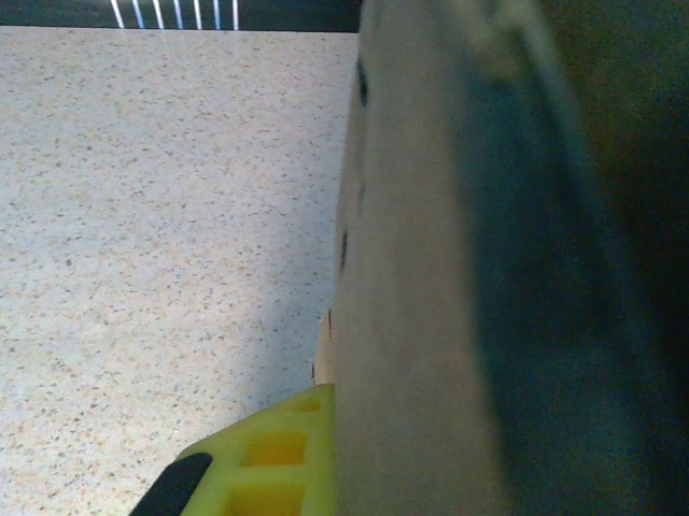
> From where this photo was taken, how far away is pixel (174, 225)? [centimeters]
approx. 34.5 centimeters
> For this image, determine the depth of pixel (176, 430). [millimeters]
approx. 290 millimeters
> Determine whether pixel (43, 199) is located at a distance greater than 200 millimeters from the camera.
yep
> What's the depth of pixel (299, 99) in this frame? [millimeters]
approx. 420 millimeters
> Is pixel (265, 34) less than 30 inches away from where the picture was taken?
yep
